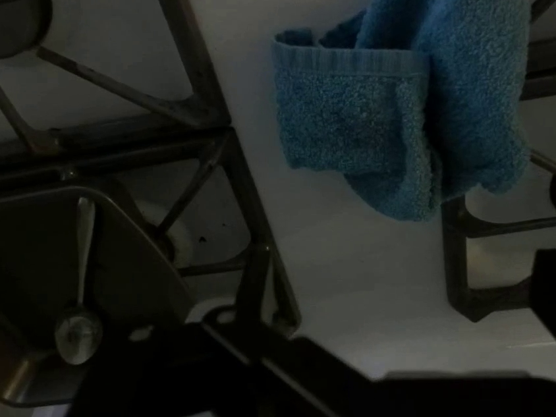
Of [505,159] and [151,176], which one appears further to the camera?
[151,176]

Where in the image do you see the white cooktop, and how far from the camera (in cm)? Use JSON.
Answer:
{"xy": [331, 250], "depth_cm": 42.4}

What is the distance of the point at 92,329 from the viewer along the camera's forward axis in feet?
1.488

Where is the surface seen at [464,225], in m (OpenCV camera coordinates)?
(0.151, 0.014, 0.380)

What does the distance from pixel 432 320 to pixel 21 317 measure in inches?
15.22

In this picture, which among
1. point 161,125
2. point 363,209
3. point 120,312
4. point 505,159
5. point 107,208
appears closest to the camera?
point 505,159

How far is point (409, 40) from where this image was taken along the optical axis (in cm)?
28.0

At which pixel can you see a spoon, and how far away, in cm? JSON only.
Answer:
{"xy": [78, 330], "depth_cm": 45.3}

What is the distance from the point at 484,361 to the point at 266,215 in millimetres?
292

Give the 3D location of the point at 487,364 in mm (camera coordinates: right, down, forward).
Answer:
(222, 166, 498)

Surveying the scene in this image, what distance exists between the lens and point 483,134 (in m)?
0.272

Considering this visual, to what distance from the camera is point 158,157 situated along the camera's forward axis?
14.52 inches

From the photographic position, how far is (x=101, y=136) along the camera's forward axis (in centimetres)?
36.5

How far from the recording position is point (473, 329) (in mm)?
466

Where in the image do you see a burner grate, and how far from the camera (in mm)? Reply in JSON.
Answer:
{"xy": [463, 296], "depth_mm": 429}

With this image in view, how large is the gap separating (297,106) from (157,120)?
110 millimetres

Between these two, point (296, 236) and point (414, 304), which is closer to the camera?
point (296, 236)

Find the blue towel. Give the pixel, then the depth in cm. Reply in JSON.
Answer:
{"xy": [396, 112], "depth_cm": 27.8}

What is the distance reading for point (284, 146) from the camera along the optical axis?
0.325m

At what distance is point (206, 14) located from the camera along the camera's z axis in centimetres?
30.8
